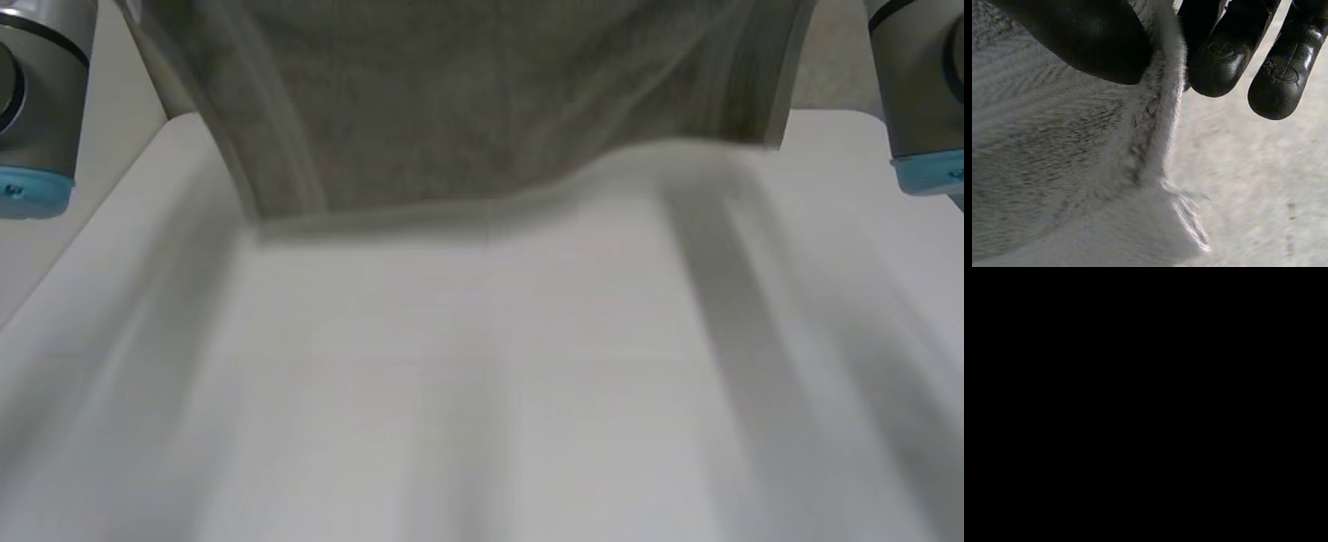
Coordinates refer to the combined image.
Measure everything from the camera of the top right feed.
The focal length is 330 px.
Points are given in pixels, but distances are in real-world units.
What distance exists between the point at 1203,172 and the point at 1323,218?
24.7 cm

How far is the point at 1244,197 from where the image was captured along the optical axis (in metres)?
0.582

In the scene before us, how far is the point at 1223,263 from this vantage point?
55.3 cm

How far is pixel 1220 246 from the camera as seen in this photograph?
55.7 cm

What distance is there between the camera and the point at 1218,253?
55.4 centimetres

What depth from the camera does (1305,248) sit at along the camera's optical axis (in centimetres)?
58.4

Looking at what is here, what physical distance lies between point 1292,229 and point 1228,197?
0.135m

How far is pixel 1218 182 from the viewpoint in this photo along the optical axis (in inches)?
22.76

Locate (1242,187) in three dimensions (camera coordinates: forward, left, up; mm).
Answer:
(585, -165, -96)

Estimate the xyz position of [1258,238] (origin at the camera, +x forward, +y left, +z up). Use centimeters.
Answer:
(57.2, -18.9, -18.2)

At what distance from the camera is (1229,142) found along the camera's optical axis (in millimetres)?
598

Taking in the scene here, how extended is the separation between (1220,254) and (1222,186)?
114mm

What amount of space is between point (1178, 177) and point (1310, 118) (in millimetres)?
299

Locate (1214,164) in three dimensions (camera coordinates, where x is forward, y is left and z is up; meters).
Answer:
(0.584, -0.113, -0.054)

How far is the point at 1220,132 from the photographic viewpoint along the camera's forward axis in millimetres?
599

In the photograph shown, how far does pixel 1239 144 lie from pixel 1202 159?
0.079m

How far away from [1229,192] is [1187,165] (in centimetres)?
9.0

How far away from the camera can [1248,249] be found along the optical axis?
56.5 cm
